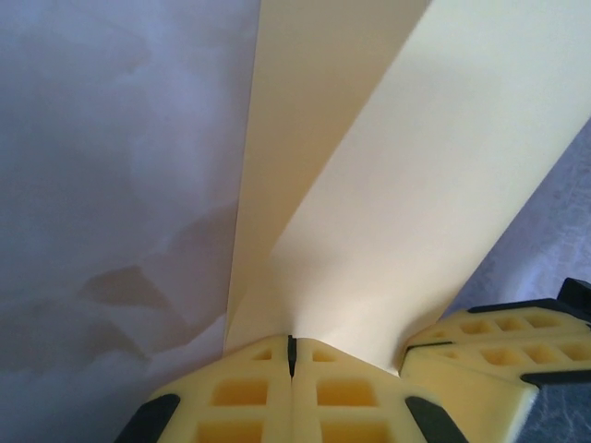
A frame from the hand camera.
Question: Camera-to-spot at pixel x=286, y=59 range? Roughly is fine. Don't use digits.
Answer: Seven centimetres.

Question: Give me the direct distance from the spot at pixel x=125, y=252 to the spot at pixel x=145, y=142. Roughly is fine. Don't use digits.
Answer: Two centimetres.

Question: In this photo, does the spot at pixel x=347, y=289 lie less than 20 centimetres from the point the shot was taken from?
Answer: Yes.

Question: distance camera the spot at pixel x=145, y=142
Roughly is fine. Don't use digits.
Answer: Six centimetres.

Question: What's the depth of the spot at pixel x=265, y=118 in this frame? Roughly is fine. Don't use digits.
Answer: Seven centimetres.

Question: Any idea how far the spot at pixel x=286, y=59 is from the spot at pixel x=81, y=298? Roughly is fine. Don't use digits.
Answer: Six centimetres.

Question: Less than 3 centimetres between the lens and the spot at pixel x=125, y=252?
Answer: No.

